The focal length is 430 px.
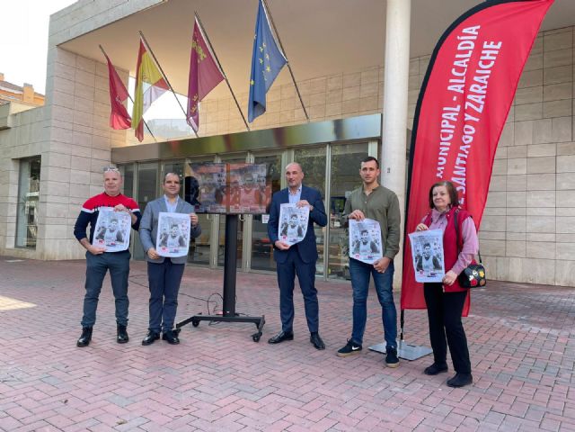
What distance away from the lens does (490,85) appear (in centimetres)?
409

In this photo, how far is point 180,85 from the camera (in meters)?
17.1

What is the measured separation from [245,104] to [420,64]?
22.9 ft

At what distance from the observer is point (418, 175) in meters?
4.46

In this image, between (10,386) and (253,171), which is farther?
(253,171)

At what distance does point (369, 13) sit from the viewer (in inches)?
436

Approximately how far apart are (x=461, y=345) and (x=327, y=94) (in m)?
12.2

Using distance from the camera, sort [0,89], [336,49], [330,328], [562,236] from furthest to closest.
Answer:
[0,89] > [336,49] > [562,236] > [330,328]

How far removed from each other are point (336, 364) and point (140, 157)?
39.1 feet

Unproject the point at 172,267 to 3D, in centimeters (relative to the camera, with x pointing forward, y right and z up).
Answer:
(484, -129, -58)

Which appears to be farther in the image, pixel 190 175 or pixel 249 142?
pixel 249 142

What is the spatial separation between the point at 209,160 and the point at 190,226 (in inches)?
326

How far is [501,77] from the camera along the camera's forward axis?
4.05m

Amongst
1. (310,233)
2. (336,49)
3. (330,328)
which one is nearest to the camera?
(310,233)

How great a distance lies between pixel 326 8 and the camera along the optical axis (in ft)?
36.0

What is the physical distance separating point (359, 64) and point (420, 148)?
10.2 meters

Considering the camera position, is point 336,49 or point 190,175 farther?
point 336,49

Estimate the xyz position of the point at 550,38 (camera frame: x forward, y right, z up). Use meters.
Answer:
(11.05, 6.72, 4.54)

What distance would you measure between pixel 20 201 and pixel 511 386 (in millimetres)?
17066

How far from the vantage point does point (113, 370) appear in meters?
3.91

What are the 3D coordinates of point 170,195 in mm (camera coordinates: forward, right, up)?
(4902, -1331, 229)

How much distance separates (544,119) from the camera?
11.0 m

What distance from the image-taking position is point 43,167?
553 inches
